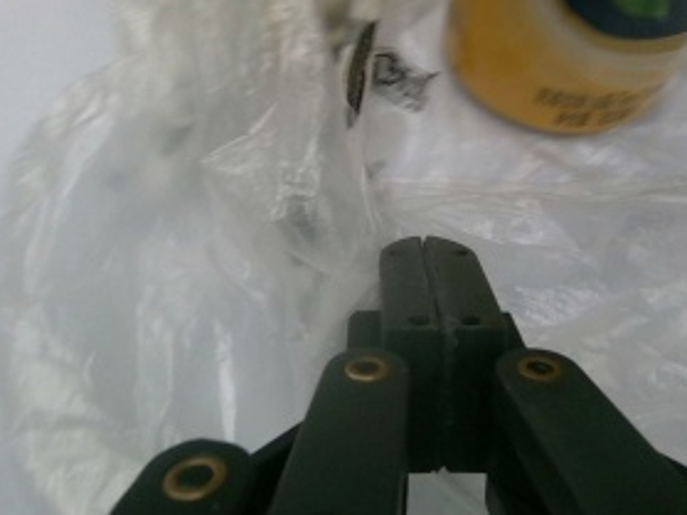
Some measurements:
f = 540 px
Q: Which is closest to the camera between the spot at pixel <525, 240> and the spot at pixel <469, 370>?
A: the spot at pixel <469, 370>
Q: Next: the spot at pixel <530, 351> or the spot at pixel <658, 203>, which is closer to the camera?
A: the spot at pixel <530, 351>
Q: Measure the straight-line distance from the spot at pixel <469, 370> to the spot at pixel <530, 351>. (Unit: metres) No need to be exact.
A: roughly 0.01 meters
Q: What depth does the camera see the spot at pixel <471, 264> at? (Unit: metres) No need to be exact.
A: roughly 0.10 meters
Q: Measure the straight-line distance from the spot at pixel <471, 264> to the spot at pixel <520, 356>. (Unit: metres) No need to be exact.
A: roughly 0.03 meters
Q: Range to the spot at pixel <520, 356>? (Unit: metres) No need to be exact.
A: roughly 0.07 meters
